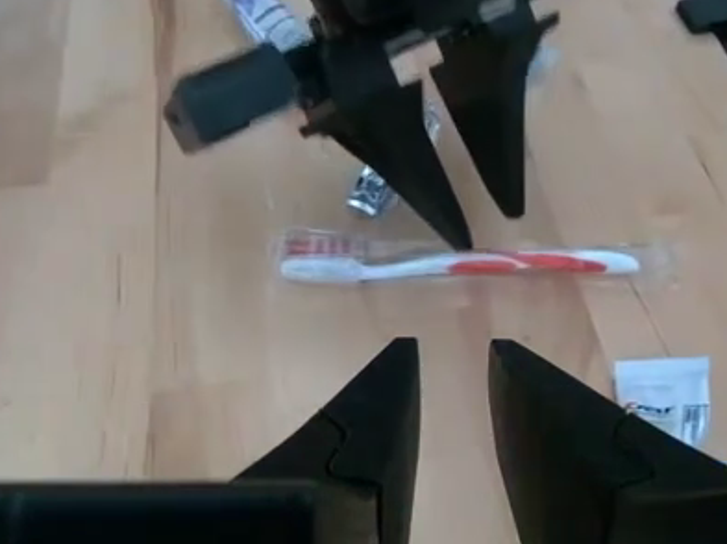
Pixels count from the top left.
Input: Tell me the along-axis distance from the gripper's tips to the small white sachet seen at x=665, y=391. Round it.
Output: 4 in
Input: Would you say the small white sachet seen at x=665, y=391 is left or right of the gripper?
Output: right
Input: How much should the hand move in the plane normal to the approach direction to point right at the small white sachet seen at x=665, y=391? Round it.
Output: right: 4 in, then down: 3 in
